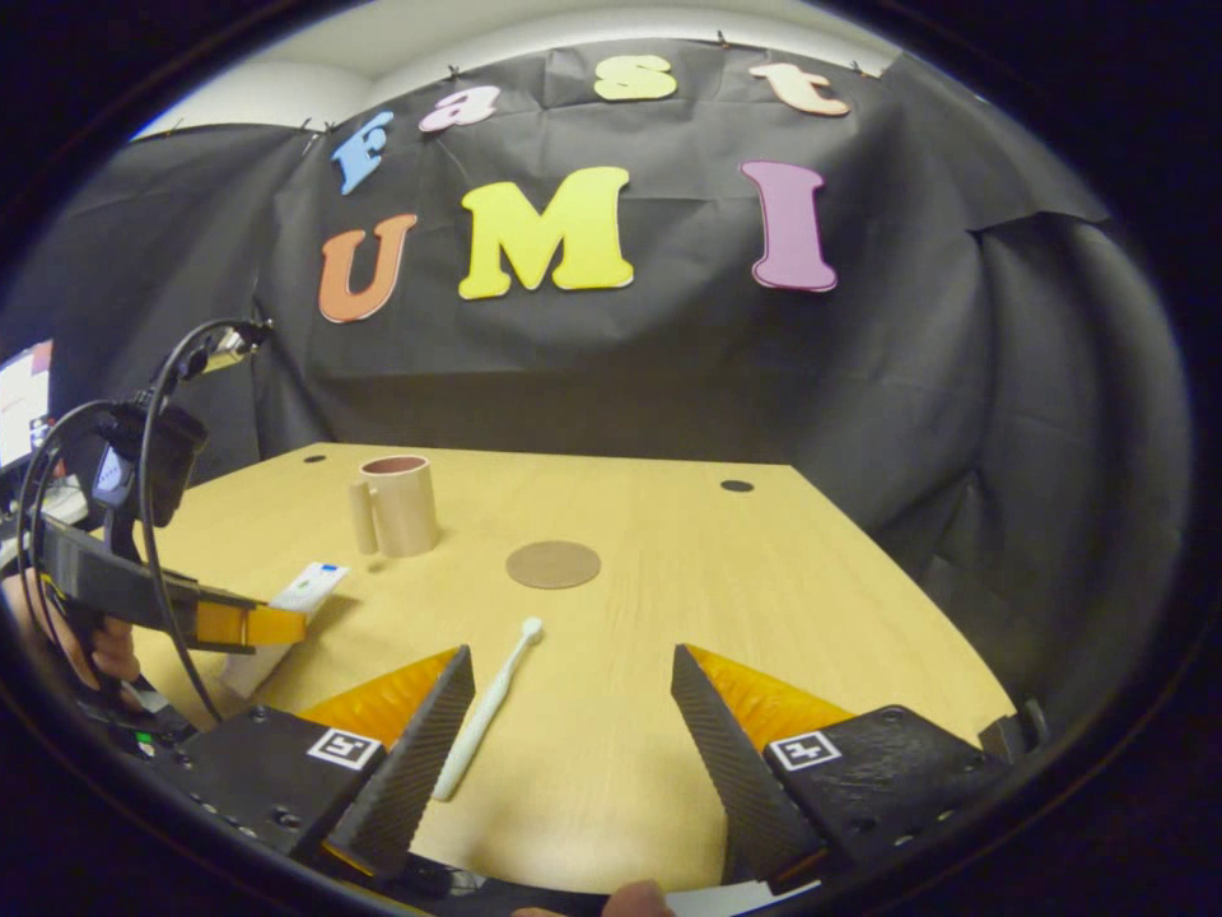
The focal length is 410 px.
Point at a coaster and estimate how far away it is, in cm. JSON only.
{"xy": [551, 564], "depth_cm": 40.2}
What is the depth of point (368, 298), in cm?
82.1
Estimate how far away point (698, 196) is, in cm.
55.7
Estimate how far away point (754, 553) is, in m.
0.404
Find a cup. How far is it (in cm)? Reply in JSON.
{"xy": [392, 492], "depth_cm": 38.0}
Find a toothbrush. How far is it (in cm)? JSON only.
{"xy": [460, 755], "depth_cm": 16.7}
